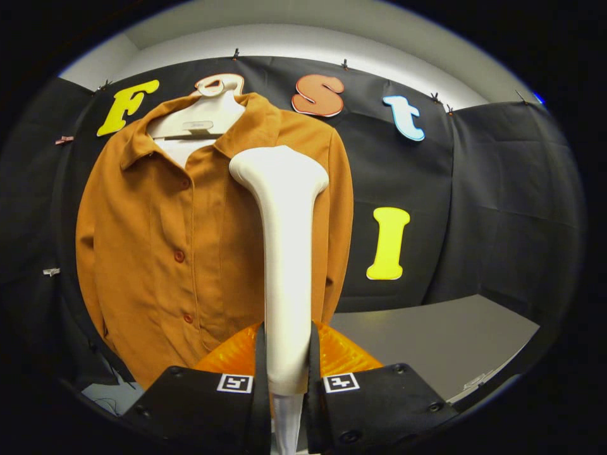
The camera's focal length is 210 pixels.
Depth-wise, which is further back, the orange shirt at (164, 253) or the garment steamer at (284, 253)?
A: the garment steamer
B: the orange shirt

B

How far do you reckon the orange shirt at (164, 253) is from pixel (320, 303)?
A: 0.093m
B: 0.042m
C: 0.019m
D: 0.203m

D

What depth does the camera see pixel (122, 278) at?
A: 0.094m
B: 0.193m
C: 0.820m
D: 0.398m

B

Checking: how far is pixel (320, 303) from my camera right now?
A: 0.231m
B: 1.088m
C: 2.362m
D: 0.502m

A

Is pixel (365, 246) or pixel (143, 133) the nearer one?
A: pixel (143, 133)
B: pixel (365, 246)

A

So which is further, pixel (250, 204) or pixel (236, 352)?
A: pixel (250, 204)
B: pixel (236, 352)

A

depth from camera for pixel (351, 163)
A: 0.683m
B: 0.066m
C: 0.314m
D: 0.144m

A

